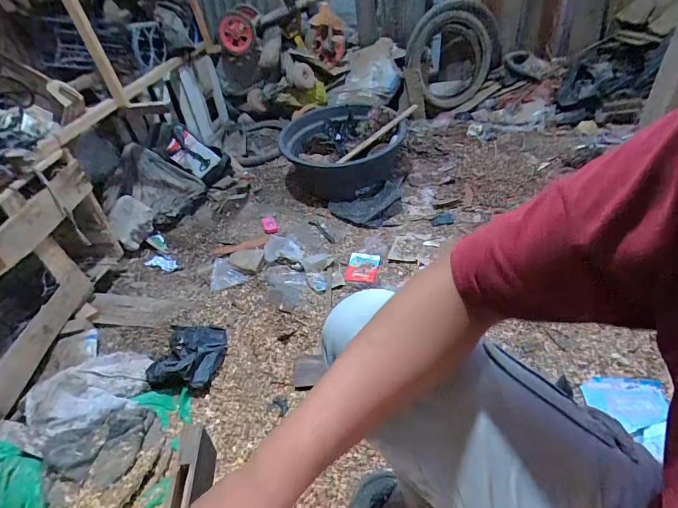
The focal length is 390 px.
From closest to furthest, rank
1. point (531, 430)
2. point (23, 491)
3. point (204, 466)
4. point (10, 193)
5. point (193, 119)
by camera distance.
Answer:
point (531, 430)
point (204, 466)
point (23, 491)
point (10, 193)
point (193, 119)

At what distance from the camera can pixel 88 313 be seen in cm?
111.4

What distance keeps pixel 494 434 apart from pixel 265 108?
2312 millimetres

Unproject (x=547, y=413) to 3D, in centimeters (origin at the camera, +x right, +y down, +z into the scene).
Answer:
(21.3, 16.3, 38.6)

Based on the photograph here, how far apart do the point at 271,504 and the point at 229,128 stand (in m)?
2.26

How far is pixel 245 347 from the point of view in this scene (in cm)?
103.9

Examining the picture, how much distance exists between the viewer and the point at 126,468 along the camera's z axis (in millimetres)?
667

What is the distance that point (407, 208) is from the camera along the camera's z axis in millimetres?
1521

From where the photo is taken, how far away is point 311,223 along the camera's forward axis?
1.52 m

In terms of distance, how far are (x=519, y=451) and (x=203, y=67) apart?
223.0cm

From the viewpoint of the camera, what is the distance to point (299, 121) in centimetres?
187.1

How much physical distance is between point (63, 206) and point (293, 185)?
0.93 meters

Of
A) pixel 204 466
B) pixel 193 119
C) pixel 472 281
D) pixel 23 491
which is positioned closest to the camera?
pixel 472 281

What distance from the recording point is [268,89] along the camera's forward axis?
7.479 ft

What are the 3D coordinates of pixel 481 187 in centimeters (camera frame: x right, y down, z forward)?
(59.8, -27.9, 161.8)

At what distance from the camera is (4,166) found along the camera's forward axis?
0.90m

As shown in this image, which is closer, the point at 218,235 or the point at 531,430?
the point at 531,430

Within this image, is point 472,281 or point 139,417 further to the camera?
point 139,417

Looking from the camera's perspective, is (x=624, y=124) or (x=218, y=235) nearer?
(x=218, y=235)

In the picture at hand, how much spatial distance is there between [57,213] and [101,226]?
0.674 ft

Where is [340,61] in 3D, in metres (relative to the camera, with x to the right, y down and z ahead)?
(0.009, -1.207, 2.468)

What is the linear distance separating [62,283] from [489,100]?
8.334 feet

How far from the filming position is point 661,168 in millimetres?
204
